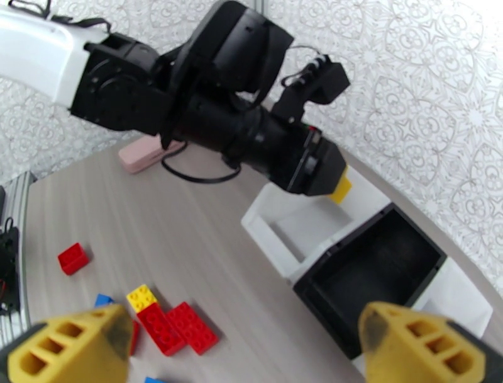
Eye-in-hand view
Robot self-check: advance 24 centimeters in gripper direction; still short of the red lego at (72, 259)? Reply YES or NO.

NO

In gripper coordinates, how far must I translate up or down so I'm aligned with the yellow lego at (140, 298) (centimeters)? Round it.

The up/down offset of the yellow lego at (140, 298) from the tool axis, in the gripper's own frame, is 17 centimeters down.

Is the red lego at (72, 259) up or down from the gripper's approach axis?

In the gripper's own frame, the vertical direction toward the red lego at (72, 259) is down.

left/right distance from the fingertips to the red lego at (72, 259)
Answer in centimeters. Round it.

About 28 centimeters to the left, I think.

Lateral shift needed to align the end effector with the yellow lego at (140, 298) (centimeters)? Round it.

Roughly 14 centimeters to the left for the yellow lego at (140, 298).

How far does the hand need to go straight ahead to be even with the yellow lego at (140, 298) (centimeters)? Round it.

That'd be 14 centimeters.

